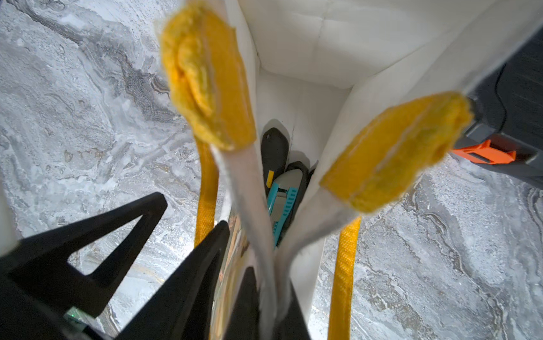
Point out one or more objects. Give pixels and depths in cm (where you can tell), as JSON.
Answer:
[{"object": "teal-and-grey art knife", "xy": [284, 199], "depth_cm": 26.8}, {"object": "pouch", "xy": [335, 36]}]

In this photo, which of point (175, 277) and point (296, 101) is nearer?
point (175, 277)

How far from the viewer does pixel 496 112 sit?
211mm

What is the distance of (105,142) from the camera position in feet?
0.958

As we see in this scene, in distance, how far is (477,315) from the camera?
297 mm

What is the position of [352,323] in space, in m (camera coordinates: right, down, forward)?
(0.108, 0.191, 0.300)

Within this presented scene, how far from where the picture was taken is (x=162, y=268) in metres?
0.301

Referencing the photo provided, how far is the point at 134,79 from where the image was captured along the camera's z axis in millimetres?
289

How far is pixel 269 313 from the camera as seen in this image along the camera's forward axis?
71 mm

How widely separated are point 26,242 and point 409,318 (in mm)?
391

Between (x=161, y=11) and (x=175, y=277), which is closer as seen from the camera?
(x=175, y=277)

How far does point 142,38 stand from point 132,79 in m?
0.055

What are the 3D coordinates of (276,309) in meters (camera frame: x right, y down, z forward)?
(0.002, 0.041, 0.071)

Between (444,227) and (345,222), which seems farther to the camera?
(444,227)

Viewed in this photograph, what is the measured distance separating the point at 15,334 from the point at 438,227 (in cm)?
38.1

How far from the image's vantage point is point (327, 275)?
29.7cm

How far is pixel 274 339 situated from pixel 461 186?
33.9cm

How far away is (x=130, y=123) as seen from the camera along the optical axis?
291 millimetres
